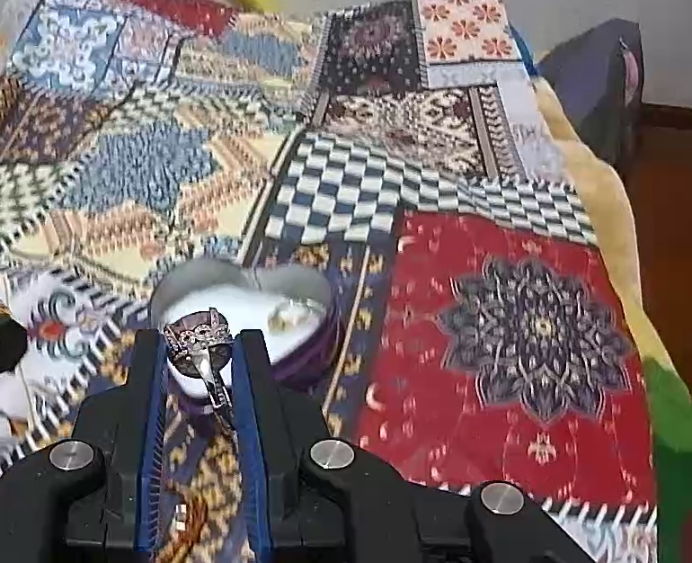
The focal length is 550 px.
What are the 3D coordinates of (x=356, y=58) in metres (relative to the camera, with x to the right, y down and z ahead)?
(0.024, -0.296, 0.708)

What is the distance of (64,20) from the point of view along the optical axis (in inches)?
23.45

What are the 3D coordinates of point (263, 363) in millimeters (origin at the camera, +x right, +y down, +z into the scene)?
(-16, 16, 110)

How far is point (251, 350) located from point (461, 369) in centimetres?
19.1

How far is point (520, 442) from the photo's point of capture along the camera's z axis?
0.250m

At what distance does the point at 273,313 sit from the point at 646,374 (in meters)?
0.220

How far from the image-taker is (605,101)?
1.238m

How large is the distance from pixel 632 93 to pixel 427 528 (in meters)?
1.470

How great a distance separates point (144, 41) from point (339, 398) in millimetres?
543

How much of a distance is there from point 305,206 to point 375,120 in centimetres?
27.8

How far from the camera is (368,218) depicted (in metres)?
0.376

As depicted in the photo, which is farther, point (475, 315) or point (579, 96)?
point (579, 96)

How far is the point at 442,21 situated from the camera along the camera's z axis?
70.5 centimetres

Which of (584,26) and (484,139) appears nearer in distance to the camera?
(484,139)

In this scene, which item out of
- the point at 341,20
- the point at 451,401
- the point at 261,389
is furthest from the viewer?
the point at 341,20

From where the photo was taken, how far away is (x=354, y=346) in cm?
30.4

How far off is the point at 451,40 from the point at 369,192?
0.402 meters

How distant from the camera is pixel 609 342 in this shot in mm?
299

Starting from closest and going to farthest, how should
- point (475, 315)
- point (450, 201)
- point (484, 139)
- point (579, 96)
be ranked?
point (475, 315) < point (450, 201) < point (484, 139) < point (579, 96)

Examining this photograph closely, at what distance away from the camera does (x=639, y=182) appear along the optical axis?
4.730ft

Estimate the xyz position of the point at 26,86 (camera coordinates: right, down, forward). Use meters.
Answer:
(-0.378, -0.234, 0.558)

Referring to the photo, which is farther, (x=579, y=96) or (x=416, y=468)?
(x=579, y=96)

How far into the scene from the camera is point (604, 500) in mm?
228
